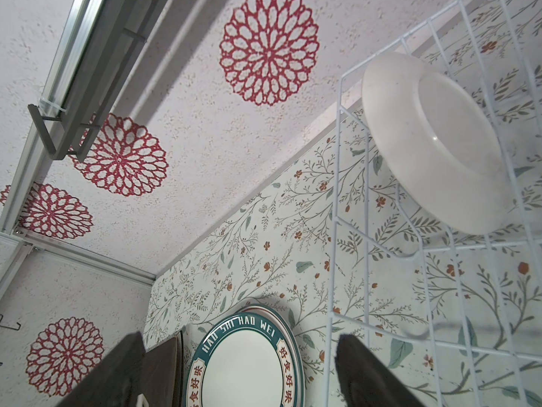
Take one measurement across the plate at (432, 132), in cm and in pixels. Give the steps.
Actual span ≈ 16.9 cm
Edge pixels: (382, 54), (492, 230)
Span in the image = √((492 − 382)² + (230 − 54)²) = 208 px
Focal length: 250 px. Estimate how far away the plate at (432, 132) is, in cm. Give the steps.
Distance = focal length × actual span / span in the image = 250 × 16.9 / 208 = 20.3 cm
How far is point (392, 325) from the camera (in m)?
0.275
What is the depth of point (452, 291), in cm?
24.8
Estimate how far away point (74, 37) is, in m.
0.376
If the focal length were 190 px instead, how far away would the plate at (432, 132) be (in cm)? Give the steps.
Distance = focal length × actual span / span in the image = 190 × 16.9 / 208 = 15.4 cm
